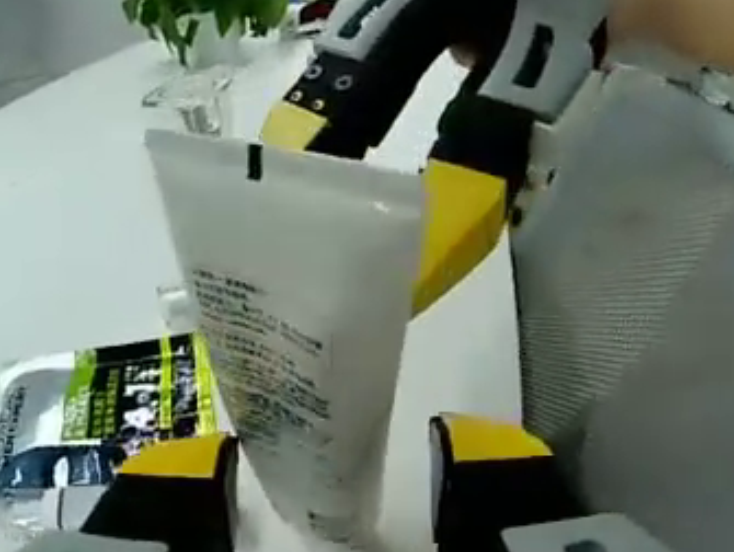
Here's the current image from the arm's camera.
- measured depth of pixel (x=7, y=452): 20 cm.
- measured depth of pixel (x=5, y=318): 29 cm.
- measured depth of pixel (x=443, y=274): 11 cm.
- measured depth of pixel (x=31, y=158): 56 cm.
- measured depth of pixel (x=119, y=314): 31 cm.
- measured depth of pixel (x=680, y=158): 22 cm.
